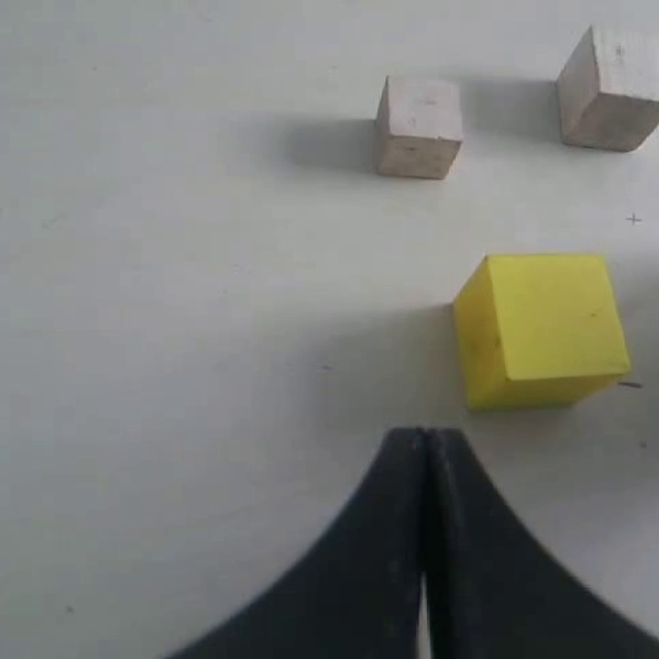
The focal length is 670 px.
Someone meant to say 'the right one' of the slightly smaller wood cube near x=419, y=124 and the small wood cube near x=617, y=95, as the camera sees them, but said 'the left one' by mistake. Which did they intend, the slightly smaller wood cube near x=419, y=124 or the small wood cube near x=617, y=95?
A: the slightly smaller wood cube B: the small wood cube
B
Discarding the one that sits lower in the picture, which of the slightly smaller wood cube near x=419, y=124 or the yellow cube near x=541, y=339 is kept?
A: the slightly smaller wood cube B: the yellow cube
A
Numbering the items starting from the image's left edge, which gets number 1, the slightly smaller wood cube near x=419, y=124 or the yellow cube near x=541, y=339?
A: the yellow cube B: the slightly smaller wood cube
B
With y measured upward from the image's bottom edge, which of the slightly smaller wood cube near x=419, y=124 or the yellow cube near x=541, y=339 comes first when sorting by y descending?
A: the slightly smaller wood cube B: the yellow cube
A
